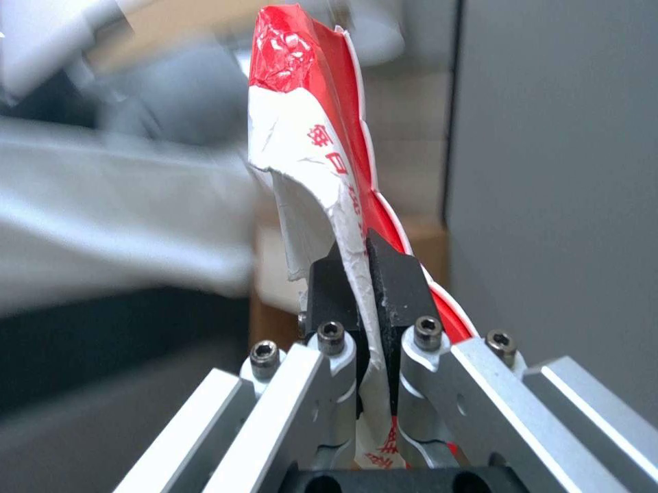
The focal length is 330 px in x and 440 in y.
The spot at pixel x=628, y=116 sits 0.631 m from the camera.
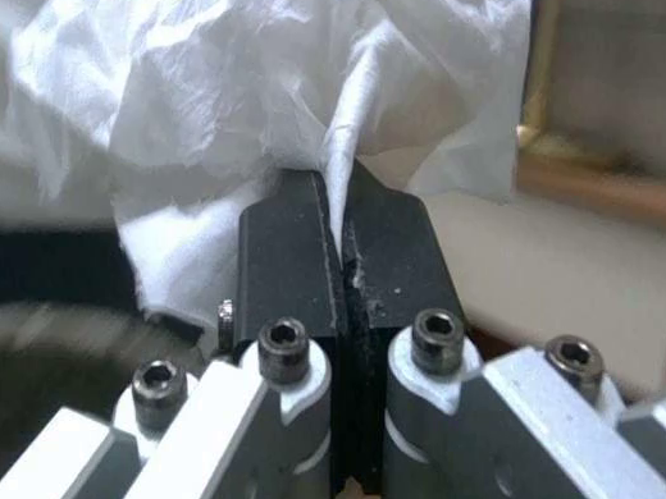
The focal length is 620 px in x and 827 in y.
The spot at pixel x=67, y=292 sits 0.682 m from the camera.
